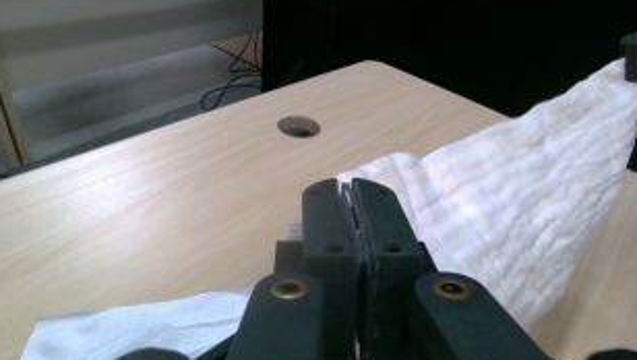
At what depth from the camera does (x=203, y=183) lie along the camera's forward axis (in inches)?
16.16

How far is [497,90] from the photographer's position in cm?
105.9

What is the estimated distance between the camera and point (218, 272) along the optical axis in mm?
330

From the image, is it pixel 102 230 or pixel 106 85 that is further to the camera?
pixel 106 85

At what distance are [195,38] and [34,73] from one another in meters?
0.577

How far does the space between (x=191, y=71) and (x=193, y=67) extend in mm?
47

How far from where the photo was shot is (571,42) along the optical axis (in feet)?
3.036

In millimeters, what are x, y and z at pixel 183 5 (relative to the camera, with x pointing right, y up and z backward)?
(-470, 605, -1544)

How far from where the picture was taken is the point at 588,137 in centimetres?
23.9

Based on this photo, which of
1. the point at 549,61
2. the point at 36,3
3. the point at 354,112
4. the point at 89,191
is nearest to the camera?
the point at 89,191

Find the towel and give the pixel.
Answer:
(503, 210)

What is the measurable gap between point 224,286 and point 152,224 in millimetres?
89

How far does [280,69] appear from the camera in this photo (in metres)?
1.502

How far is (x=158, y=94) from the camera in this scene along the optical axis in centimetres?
179.7

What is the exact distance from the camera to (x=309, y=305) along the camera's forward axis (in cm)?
6.7

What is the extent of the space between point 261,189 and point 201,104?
147.6 centimetres

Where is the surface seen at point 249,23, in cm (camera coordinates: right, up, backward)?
(-28.6, 64.0, -184.1)

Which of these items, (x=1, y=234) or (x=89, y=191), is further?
(x=89, y=191)
